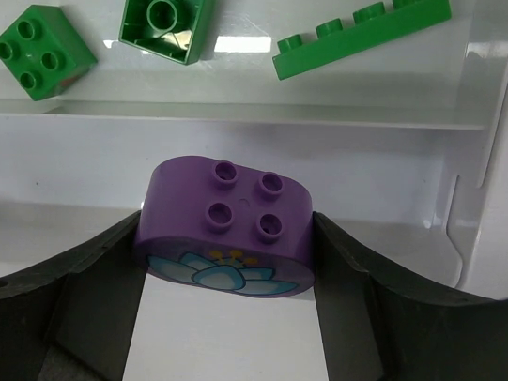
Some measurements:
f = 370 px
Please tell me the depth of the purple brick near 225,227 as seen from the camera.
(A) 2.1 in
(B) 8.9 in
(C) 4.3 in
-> (C) 4.3 in
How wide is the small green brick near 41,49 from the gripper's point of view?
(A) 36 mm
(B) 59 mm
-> (A) 36 mm
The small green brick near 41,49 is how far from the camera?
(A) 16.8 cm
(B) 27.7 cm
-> (A) 16.8 cm
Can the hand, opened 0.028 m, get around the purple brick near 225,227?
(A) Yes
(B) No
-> (B) No
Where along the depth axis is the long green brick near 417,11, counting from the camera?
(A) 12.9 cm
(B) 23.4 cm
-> (A) 12.9 cm
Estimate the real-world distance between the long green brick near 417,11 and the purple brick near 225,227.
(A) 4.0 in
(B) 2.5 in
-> (A) 4.0 in
